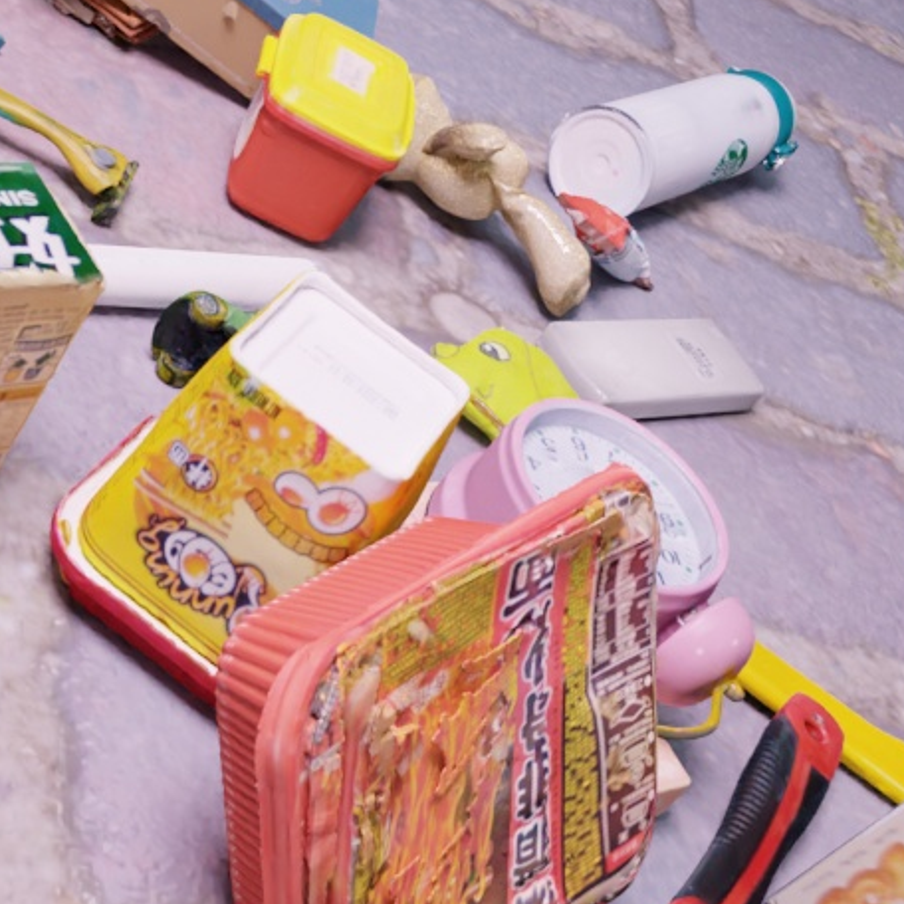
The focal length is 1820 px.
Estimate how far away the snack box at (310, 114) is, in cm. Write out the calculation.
Edge pixels: (363, 34), (275, 228)
Physical span across the view ≈ 10.4 cm
Apparent span = √((363 - 275)² + (228 - 34)²) = 213 px
Distance from the camera = focal length × physical span / apparent span = 1820 × 10.4 / 213 = 88.9 cm
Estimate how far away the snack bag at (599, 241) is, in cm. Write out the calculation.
Edge pixels: (575, 194), (645, 290)
Physical span across the view ≈ 6.4 cm
Apparent span = √((645 - 575)² + (290 - 194)²) = 119 px
Distance from the camera = focal length × physical span / apparent span = 1820 × 6.4 / 119 = 97.9 cm
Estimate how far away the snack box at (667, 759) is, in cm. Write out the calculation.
Edge pixels: (425, 502), (682, 795)
Physical span across the view ≈ 15.6 cm
Apparent span = √((682 - 425)² + (795 - 502)²) = 390 px
Distance from the camera = focal length × physical span / apparent span = 1820 × 15.6 / 390 = 72.8 cm
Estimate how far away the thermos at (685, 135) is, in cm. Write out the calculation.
Edge pixels: (547, 180), (793, 106)
Physical span across the view ≈ 15.6 cm
Apparent span = √((793 - 547)² + (180 - 106)²) = 257 px
Distance from the camera = focal length × physical span / apparent span = 1820 × 15.6 / 257 = 110.5 cm
